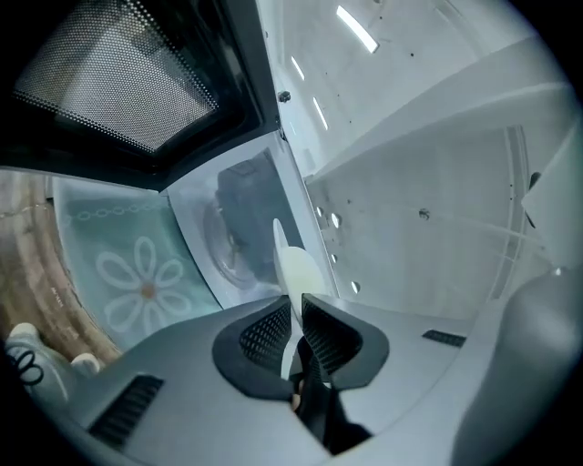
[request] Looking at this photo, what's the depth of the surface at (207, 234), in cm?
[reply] 24.7 cm
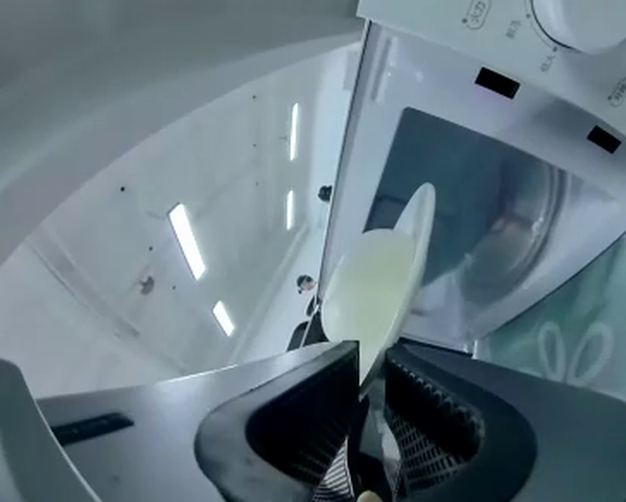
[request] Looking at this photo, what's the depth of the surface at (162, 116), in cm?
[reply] 127.3 cm
